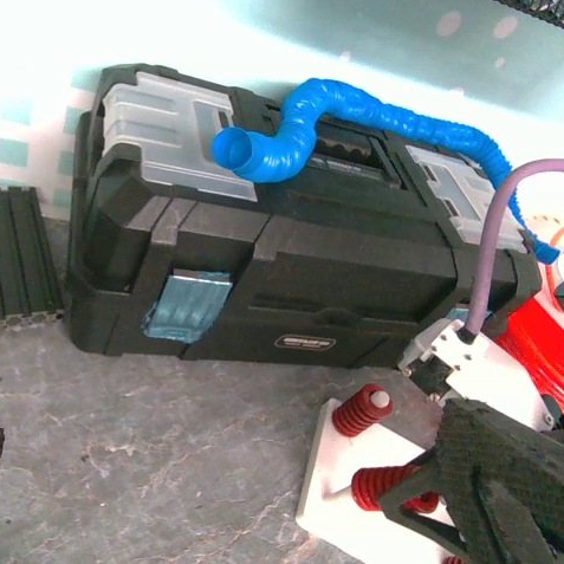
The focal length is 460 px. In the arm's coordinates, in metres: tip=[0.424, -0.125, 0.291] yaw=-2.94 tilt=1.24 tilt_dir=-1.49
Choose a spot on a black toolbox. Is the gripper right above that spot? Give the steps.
Black toolbox: at (309, 268)
Going straight down, the gripper lands: below the image
Offset right in the image ~ 0.102 m
Offset up in the image ~ 0.199 m
Image right, in the arm's axes = (cos(yaw), sin(yaw)) = (cos(-2.94), sin(-2.94)) = (-0.980, -0.200)
Image up, in the arm's axes = (-sin(yaw), cos(yaw)) = (0.200, -0.980)
Move = offset right * image right + offset up * image up = 0.102 * (-0.980, -0.200) + 0.199 * (0.200, -0.980) = (-0.060, -0.215) m
New position = tip + move = (0.424, -0.125) + (-0.060, -0.215) = (0.364, -0.340) m
Distance to move = sqrt((-0.060)**2 + (-0.215)**2) = 0.223 m
Lined up (within 0.02 m)? 0.223 >= 0.02, so no
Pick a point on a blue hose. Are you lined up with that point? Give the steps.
Blue hose: at (309, 115)
Going straight down, the gripper lands: below the image
Offset right in the image ~ 0.081 m
Offset up in the image ~ 0.291 m
Image right, in the arm's axes = (cos(yaw), sin(yaw)) = (cos(-2.94), sin(-2.94)) = (-0.980, -0.200)
Image up, in the arm's axes = (-sin(yaw), cos(yaw)) = (0.200, -0.980)
Move = offset right * image right + offset up * image up = 0.081 * (-0.980, -0.200) + 0.291 * (0.200, -0.980) = (-0.021, -0.301) m
New position = tip + move = (0.424, -0.125) + (-0.021, -0.301) = (0.403, -0.426) m
Distance to move = sqrt((-0.021)**2 + (-0.301)**2) = 0.302 m
Lined up (within 0.02 m)? 0.302 >= 0.02, so no
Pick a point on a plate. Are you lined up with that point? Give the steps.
Plate: at (335, 514)
Going straight down, the gripper lands: below the image
Offset right in the image ~ 0.185 m
Offset up in the image ~ 0.087 m
Image right, in the arm's axes = (cos(yaw), sin(yaw)) = (cos(-2.94), sin(-2.94)) = (-0.980, -0.200)
Image up, in the arm's axes = (-sin(yaw), cos(yaw)) = (0.200, -0.980)
Move = offset right * image right + offset up * image up = 0.185 * (-0.980, -0.200) + 0.087 * (0.200, -0.980) = (-0.164, -0.122) m
New position = tip + move = (0.424, -0.125) + (-0.164, -0.122) = (0.260, -0.247) m
Distance to move = sqrt((-0.164)**2 + (-0.122)**2) = 0.204 m
Lined up (within 0.02 m)? 0.204 >= 0.02, so no
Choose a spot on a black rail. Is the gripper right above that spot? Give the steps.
Black rail: at (15, 251)
Going straight down, the gripper lands: below the image
Offset right in the image ~ -0.121 m
Offset up in the image ~ 0.273 m
Image right, in the arm's axes = (cos(yaw), sin(yaw)) = (cos(-2.94), sin(-2.94)) = (-0.980, -0.200)
Image up, in the arm's axes = (-sin(yaw), cos(yaw)) = (0.200, -0.980)
Move = offset right * image right + offset up * image up = -0.121 * (-0.980, -0.200) + 0.273 * (0.200, -0.980) = (0.173, -0.243) m
New position = tip + move = (0.424, -0.125) + (0.173, -0.243) = (0.597, -0.368) m
Distance to move = sqrt(0.173**2 + (-0.243)**2) = 0.298 m
Lined up (within 0.02 m)? 0.298 >= 0.02, so no
